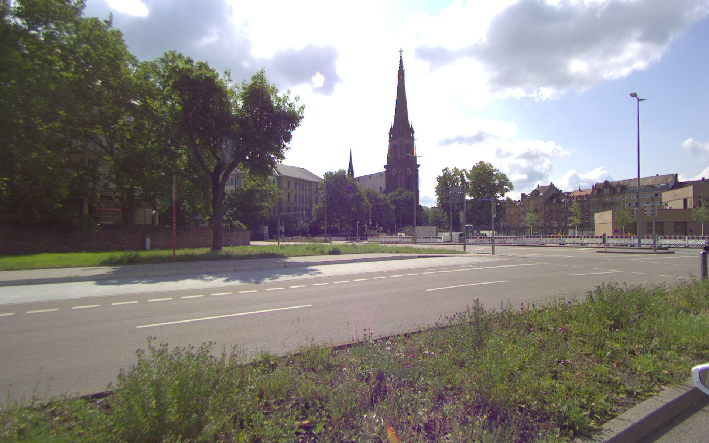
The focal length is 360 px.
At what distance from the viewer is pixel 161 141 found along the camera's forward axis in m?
31.6

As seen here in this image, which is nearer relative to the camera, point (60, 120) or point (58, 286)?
point (58, 286)

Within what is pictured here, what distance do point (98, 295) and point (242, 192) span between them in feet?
173

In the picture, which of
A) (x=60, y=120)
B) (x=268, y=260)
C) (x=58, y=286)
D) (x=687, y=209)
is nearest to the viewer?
(x=58, y=286)

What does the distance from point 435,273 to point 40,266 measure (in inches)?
543

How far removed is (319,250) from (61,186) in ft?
68.0

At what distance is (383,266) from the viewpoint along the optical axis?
14142 mm

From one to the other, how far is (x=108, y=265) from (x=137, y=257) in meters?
1.62

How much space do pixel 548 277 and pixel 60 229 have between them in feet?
111

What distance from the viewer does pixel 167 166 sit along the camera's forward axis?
3146 centimetres

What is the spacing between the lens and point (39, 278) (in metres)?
11.0

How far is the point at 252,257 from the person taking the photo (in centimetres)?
1622

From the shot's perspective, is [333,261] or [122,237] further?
[122,237]

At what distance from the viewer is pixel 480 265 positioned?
533 inches

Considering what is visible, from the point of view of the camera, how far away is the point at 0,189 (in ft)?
82.1

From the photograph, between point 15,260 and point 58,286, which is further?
point 15,260

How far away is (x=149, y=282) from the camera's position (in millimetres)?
10854

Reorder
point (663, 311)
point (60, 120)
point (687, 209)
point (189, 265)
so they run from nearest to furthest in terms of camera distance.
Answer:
1. point (663, 311)
2. point (189, 265)
3. point (60, 120)
4. point (687, 209)

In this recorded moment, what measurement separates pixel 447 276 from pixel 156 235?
33.9 m

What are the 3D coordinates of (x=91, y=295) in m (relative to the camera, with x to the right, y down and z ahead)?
(-6.51, 1.69, 8.89)

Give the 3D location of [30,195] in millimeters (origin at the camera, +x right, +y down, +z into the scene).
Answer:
(-22423, -1864, 24984)

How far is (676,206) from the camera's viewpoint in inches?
1931

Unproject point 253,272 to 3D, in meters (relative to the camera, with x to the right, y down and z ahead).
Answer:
(-3.66, 1.67, 12.87)
